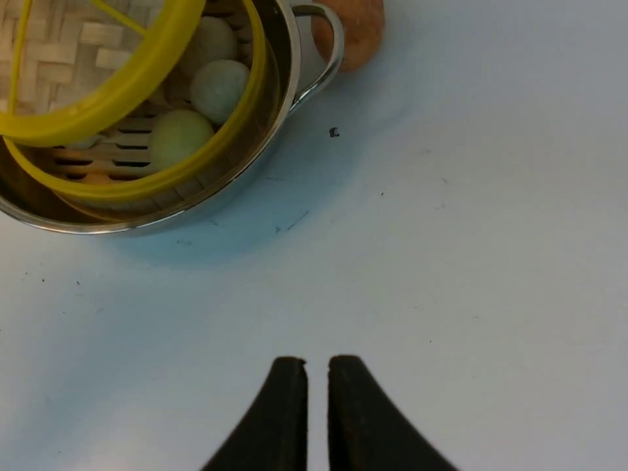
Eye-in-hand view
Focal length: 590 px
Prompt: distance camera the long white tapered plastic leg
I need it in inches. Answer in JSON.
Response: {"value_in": null}

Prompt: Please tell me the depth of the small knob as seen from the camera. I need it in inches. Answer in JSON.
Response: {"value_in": null}

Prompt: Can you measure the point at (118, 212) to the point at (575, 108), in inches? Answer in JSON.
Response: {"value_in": 14.1}

